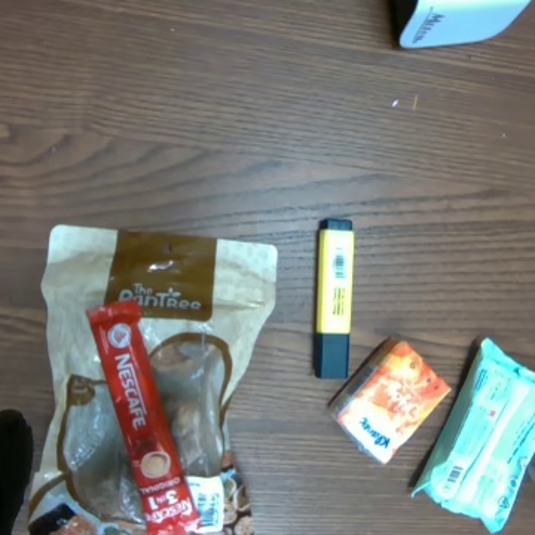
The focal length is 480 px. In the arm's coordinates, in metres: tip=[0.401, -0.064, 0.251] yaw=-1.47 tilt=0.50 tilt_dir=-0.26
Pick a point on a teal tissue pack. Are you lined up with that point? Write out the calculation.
Teal tissue pack: at (507, 406)
Going straight down, the gripper lands at: (213, 321)
Error right in the image ≈ 0.220 m
Error up in the image ≈ -0.065 m
Image right, in the arm's axes = (cos(yaw), sin(yaw)) = (cos(-1.47), sin(-1.47)) = (0.101, -0.995)
Image up, in the arm's axes = (-sin(yaw), cos(yaw)) = (0.995, 0.101)
Move = error right × image right + error up × image up = 0.220 × (0.101, -0.995) + (-0.065) × (0.995, 0.101) = (-0.042, -0.225) m
New position = tip + move = (0.401, -0.064) + (-0.042, -0.225) = (0.359, -0.289) m
Length of the move = √((-0.042)² + (-0.225)²) = 0.229 m
Lined up (within 0.02 m)? 0.229 ≥ 0.02, so no
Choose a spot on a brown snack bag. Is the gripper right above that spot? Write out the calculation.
Brown snack bag: at (196, 280)
Going straight down, the gripper lands at: (213, 321)
Error right in the image ≈ -0.010 m
Error up in the image ≈ 0.027 m
Image right, in the arm's axes = (cos(yaw), sin(yaw)) = (cos(-1.47), sin(-1.47)) = (0.101, -0.995)
Image up, in the arm's axes = (-sin(yaw), cos(yaw)) = (0.995, 0.101)
Move = error right × image right + error up × image up = -0.010 × (0.101, -0.995) + 0.027 × (0.995, 0.101) = (0.026, 0.013) m
New position = tip + move = (0.401, -0.064) + (0.026, 0.013) = (0.427, -0.051) m
Length of the move = √(0.026² + 0.013²) = 0.029 m
Lined up (within 0.02 m)? 0.029 ≥ 0.02, so no
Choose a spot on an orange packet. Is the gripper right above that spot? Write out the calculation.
Orange packet: at (394, 391)
Going straight down, the gripper lands at: (213, 321)
Error right in the image ≈ 0.129 m
Error up in the image ≈ -0.051 m
Image right, in the arm's axes = (cos(yaw), sin(yaw)) = (cos(-1.47), sin(-1.47)) = (0.101, -0.995)
Image up, in the arm's axes = (-sin(yaw), cos(yaw)) = (0.995, 0.101)
Move = error right × image right + error up × image up = 0.129 × (0.101, -0.995) + (-0.051) × (0.995, 0.101) = (-0.038, -0.134) m
New position = tip + move = (0.401, -0.064) + (-0.038, -0.134) = (0.363, -0.198) m
Length of the move = √((-0.038)² + (-0.134)²) = 0.139 m
Lined up (within 0.02 m)? 0.139 ≥ 0.02, so no
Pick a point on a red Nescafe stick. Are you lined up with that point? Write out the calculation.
Red Nescafe stick: at (167, 504)
Going straight down, the gripper lands at: (213, 321)
Error right in the image ≈ -0.029 m
Error up in the image ≈ -0.116 m
Image right, in the arm's axes = (cos(yaw), sin(yaw)) = (cos(-1.47), sin(-1.47)) = (0.101, -0.995)
Image up, in the arm's axes = (-sin(yaw), cos(yaw)) = (0.995, 0.101)
Move = error right × image right + error up × image up = -0.029 × (0.101, -0.995) + (-0.116) × (0.995, 0.101) = (-0.118, 0.017) m
New position = tip + move = (0.401, -0.064) + (-0.118, 0.017) = (0.283, -0.047) m
Length of the move = √((-0.118)² + 0.017²) = 0.119 m
Lined up (within 0.02 m)? 0.119 ≥ 0.02, so no
